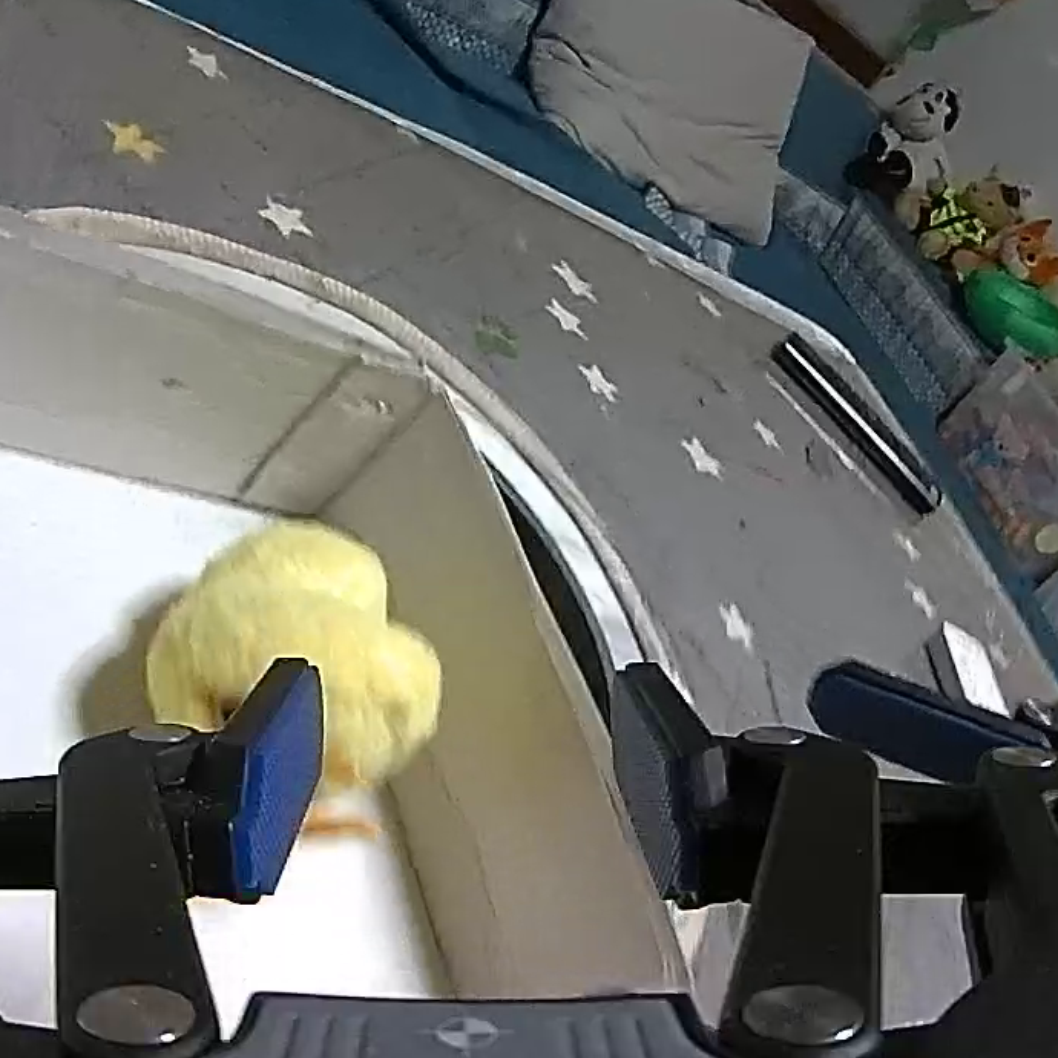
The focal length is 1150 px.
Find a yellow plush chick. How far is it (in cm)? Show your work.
Pixel: (296, 591)
Edges: (182, 596), (437, 705)
Span in pixels = sqrt((437 - 182)**2 + (705 - 596)**2) = 277 px
Physical span ~ 6.1 cm
Depth = focal length * physical span / span in pixels = 1150 * 6.1 / 277 = 25.3 cm
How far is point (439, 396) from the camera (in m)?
0.327
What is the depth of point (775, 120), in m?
2.193
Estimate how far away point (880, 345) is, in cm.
230.1
